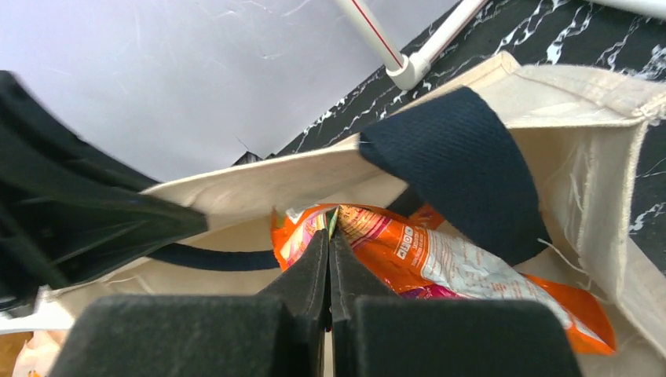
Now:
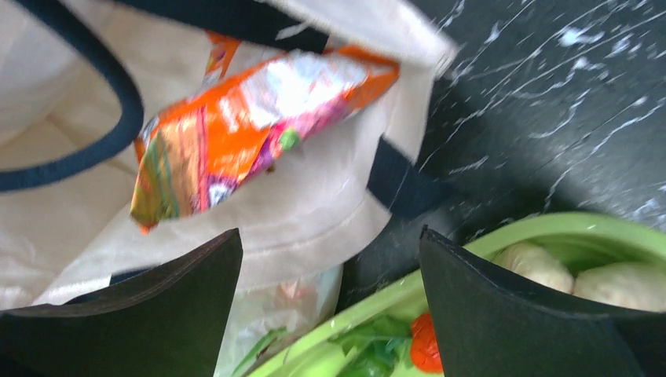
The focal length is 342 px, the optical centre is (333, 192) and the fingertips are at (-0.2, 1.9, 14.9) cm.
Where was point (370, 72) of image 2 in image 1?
[573, 323]
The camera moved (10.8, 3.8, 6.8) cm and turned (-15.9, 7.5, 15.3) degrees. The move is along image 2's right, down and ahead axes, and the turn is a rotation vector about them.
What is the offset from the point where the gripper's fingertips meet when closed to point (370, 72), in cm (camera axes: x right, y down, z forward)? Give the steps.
Same point in image 1: (573, 323)
Lens distortion: small
Corrected for the turn = (573, 323) rotated by (15.9, -7.5, -15.3) degrees = (515, 164)
Disparity in x = 515 − 370 = 145 px
Pixels from centre = 515 − 333 = 182 px
Depth = (focal length × move right − pixels from centre × move ahead) / disparity = (342 × 10.8 − 182 × 6.8) / 145 = (3693.6 − 1237.6) / 145 = 2456 / 145 = 16.9 cm
Right of the camera = (x − centre x) × depth / focal length = (370 − 333) × 16.9 / 342 = 1.8 cm
Down from the camera = (y − centre y) × depth / focal length = (72 − 192) × 16.9 / 342 = -5.9 cm
Offset = (right, down, depth) − fingertips = (1.8, -5.9, 16.9) − (-0.2, 1.9, 14.9) = (2.0, -7.8, 2.0) cm
If I closed now, would that point be between the fingertips? no
